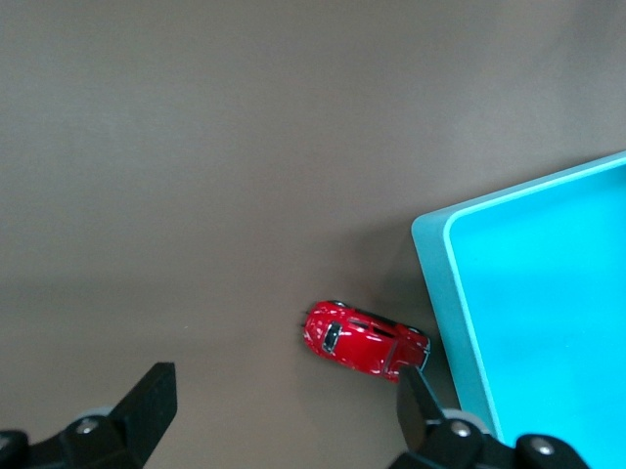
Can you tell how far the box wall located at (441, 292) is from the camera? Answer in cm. 27.7
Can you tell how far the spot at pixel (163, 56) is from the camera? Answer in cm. 30.4
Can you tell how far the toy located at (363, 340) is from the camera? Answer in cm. 30.4
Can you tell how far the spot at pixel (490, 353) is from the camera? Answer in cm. 34.3
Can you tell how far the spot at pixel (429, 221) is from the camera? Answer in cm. 26.9
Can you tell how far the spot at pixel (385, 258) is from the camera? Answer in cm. 33.1
